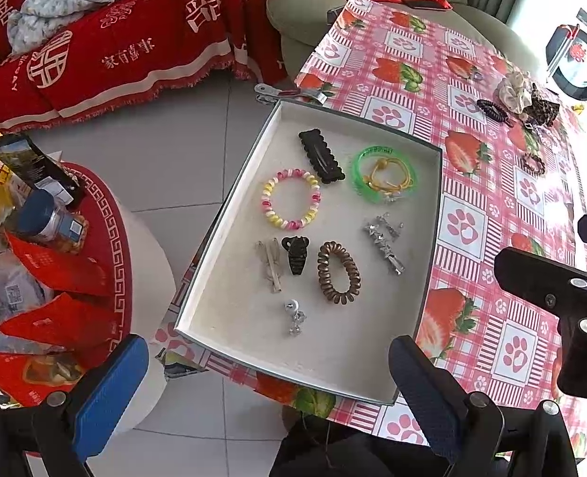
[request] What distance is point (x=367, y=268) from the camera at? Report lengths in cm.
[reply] 28.9 cm
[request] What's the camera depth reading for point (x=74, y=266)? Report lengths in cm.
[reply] 39.5 cm
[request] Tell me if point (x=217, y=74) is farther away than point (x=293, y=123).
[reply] yep
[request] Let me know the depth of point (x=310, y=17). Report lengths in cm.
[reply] 59.6 cm
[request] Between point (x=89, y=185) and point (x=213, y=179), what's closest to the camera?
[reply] point (x=89, y=185)
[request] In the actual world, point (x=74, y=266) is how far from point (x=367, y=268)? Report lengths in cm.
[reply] 46.0 cm
